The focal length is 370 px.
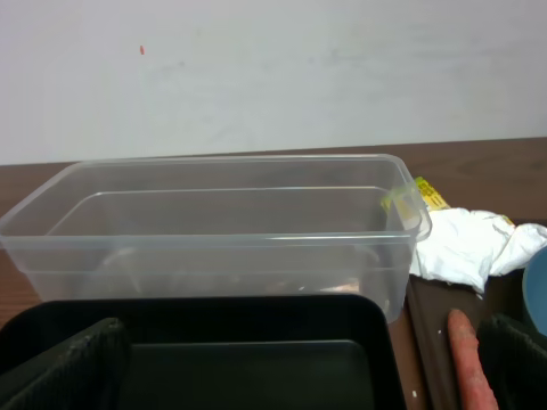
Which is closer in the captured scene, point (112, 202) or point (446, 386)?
point (446, 386)

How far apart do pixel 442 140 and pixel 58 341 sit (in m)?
0.583

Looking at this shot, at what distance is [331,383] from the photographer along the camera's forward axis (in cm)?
25.3

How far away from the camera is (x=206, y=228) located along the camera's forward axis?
403 millimetres

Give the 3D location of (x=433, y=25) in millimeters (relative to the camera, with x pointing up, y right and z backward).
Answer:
(259, 231, -513)

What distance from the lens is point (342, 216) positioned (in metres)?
0.373

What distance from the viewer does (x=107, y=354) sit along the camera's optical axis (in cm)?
9.0

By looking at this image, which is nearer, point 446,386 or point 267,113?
point 446,386

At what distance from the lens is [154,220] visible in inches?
15.84

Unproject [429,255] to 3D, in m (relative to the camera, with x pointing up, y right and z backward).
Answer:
(-0.045, 0.137, -0.315)

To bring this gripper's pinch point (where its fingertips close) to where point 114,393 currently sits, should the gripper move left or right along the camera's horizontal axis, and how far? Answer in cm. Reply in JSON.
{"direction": "left", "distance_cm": 4.6}

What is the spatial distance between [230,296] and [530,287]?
22.3 centimetres

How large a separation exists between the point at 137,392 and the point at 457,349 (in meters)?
0.225

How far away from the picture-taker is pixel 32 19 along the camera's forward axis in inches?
21.15

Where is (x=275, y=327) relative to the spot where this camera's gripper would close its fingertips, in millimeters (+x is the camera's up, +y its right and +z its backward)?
(-59, -5, -187)

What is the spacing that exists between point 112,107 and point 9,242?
1.240ft

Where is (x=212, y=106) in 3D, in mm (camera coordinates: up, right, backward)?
(154, -94, -590)

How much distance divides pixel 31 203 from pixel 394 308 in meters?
0.306

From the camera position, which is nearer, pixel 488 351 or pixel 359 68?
pixel 488 351

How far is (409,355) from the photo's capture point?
265 mm

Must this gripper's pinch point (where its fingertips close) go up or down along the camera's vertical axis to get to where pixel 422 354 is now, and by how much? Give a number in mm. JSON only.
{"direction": "down", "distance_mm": 76}

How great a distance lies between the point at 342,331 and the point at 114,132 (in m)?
0.505

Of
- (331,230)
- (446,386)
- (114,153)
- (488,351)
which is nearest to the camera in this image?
(488,351)

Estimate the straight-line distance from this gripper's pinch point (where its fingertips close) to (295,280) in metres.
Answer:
0.180

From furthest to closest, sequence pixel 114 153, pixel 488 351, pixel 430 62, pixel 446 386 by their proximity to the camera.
pixel 114 153
pixel 430 62
pixel 446 386
pixel 488 351

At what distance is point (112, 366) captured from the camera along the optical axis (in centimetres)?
9.2

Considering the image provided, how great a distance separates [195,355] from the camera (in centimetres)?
28.4
